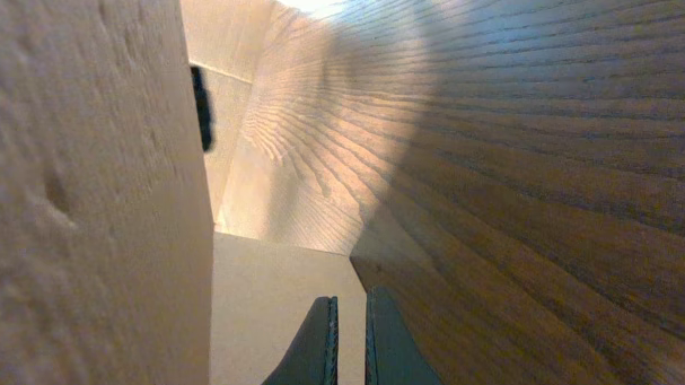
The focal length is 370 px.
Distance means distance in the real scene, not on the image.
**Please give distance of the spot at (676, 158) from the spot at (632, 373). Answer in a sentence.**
I'd say 6.2 centimetres.

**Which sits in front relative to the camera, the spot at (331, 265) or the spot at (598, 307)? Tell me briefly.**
the spot at (598, 307)

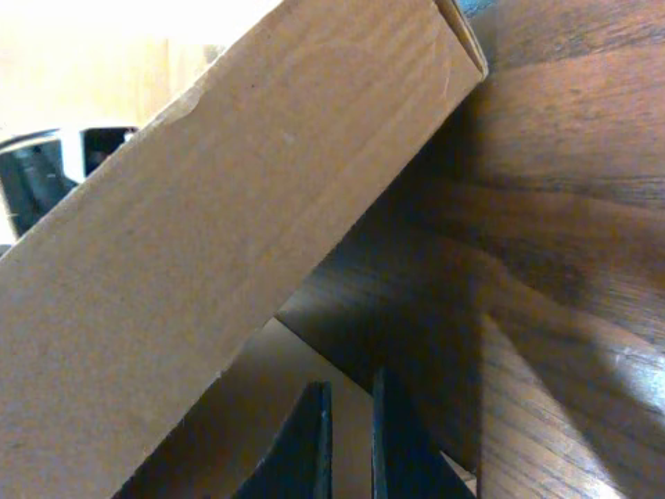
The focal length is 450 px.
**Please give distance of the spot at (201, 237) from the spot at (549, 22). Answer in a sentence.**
I'd say 7.6 centimetres.

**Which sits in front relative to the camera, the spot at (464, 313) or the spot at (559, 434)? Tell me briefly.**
the spot at (559, 434)

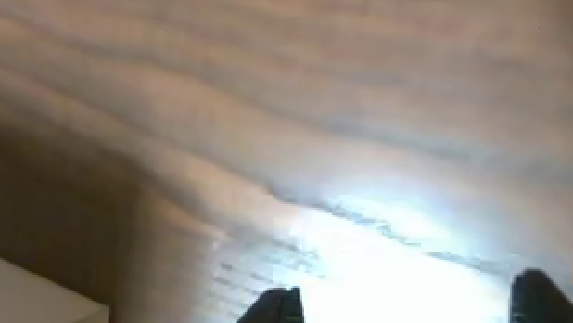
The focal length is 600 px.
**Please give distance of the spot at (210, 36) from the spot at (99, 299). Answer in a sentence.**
I'd say 11.3 centimetres.

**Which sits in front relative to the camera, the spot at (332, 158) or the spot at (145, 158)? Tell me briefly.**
the spot at (332, 158)

